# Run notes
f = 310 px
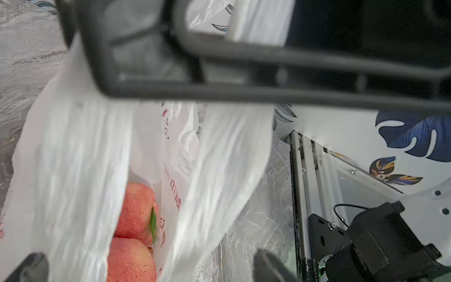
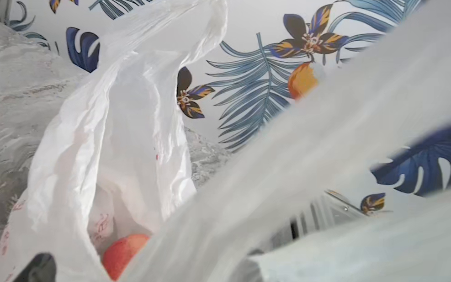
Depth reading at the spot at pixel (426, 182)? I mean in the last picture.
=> The camera is 72.6 cm from the spot at pixel (426, 182).
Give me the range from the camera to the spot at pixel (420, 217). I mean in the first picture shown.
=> The camera is 40.6 cm from the spot at pixel (420, 217).
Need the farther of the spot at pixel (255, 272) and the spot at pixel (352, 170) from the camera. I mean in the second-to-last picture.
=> Farther: the spot at pixel (352, 170)
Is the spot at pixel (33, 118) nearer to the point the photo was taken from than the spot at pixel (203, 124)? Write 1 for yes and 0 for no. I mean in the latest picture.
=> 1
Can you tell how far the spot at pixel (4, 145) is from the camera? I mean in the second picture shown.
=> Roughly 36.9 cm.
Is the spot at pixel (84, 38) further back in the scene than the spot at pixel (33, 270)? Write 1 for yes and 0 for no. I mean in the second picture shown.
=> 1
